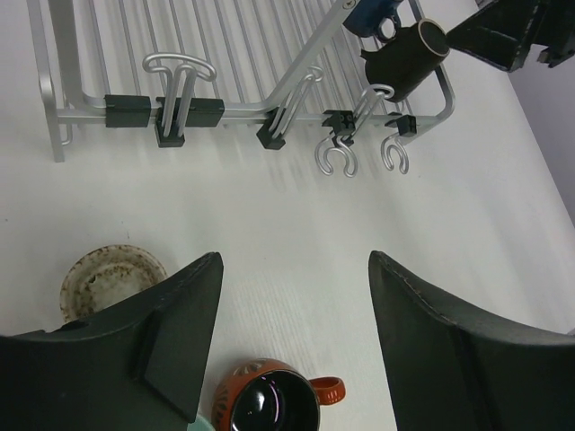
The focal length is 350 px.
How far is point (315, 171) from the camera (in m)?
0.41
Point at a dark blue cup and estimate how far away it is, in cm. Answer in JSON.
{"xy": [364, 21], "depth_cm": 42.9}
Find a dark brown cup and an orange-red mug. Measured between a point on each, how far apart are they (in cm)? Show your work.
Dark brown cup: pixel (400, 66), depth: about 39.8 cm
Orange-red mug: pixel (264, 395), depth: about 29.5 cm
Offset across the image: about 35.4 cm
Depth offset = 39.8 - 29.5 = 10.3 cm
Straight-line distance = sqrt(offset across the image^2 + depth offset^2) = sqrt(35.4^2 + 10.3^2) = 36.9 cm
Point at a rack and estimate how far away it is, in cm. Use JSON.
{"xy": [172, 65], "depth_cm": 22.7}
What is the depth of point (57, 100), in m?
0.24
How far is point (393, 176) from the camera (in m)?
0.47
